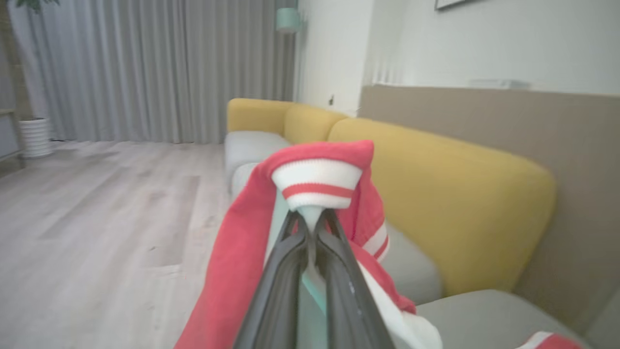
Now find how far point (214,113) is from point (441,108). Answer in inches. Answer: approx. 118 inches
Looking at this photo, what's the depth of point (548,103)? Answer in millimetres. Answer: approx. 739 millimetres
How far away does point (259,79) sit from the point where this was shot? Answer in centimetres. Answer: approx. 334 centimetres
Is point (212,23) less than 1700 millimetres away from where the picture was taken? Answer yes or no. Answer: no
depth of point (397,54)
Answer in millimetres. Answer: approx. 1773 millimetres
